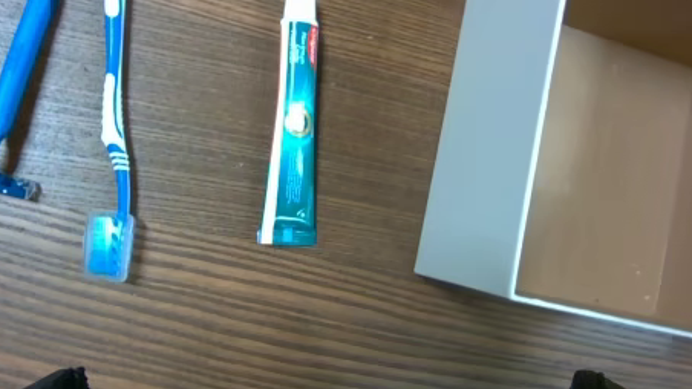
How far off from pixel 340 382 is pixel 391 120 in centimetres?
16.1

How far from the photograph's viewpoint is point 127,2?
0.275 metres

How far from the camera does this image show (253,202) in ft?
0.934

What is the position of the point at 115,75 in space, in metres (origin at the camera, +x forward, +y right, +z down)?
(0.262, -0.122, -0.063)

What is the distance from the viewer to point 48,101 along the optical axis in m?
0.262

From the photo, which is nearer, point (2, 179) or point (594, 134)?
point (2, 179)

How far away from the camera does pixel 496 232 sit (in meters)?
0.225

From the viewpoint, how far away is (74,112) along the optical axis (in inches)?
10.42

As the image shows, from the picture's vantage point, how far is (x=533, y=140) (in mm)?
215

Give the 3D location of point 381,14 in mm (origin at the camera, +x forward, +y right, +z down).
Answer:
(310, 22, -110)

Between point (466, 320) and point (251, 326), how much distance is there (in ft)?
0.438

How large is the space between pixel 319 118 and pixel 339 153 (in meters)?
0.024

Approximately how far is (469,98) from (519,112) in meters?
0.058

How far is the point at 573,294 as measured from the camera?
1.085 ft

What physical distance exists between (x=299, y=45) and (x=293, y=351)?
0.173 meters

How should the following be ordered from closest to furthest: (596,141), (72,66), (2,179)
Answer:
(2,179) → (72,66) → (596,141)

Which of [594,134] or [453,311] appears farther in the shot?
[594,134]

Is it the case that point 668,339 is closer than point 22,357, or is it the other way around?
point 22,357

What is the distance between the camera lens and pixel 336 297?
294 mm

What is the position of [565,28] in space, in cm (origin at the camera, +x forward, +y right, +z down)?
(33.9, 14.6, -11.0)

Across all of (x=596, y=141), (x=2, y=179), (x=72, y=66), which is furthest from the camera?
(x=596, y=141)

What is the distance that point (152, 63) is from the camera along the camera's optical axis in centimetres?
27.6

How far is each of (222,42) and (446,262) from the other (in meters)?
0.176
